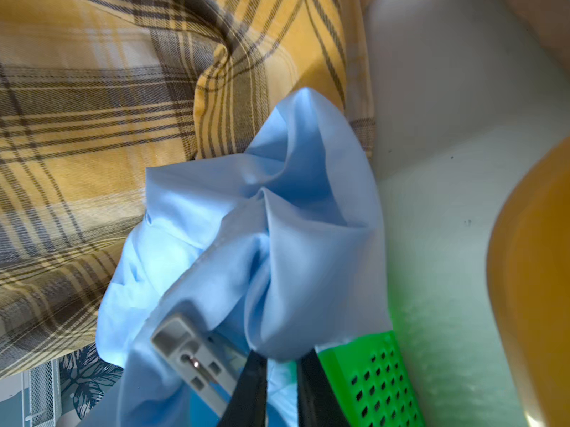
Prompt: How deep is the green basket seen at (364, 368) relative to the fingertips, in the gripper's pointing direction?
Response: 22 mm

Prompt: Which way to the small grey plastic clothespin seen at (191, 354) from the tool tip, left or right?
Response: left

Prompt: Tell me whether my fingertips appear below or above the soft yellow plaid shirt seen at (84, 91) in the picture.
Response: below

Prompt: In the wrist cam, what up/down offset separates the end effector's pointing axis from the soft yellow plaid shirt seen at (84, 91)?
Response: up by 83 mm

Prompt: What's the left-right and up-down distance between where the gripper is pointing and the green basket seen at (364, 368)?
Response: right by 47 mm and down by 47 mm

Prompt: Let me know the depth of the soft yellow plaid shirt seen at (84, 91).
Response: 182 mm

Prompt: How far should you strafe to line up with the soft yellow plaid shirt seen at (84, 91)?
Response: left by 150 mm

